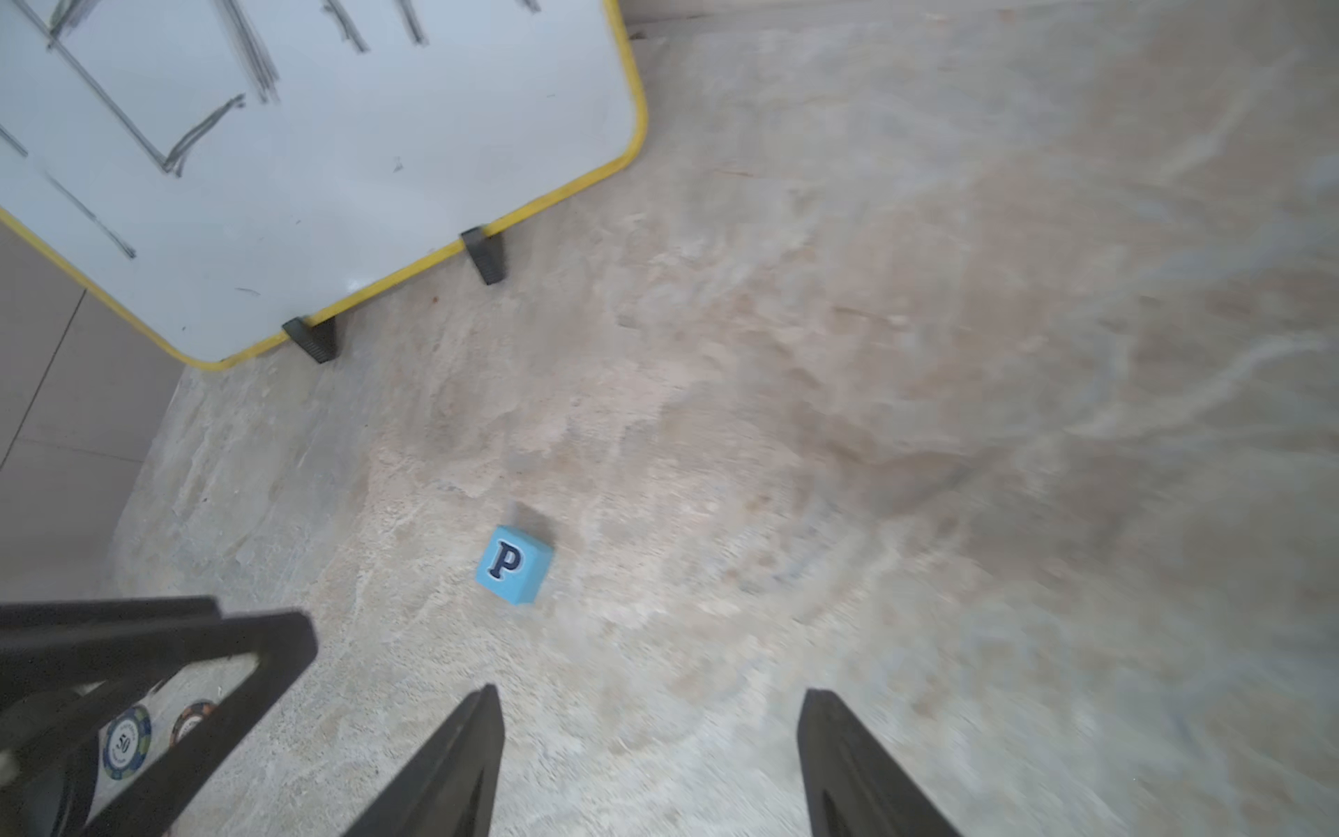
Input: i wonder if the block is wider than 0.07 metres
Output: no
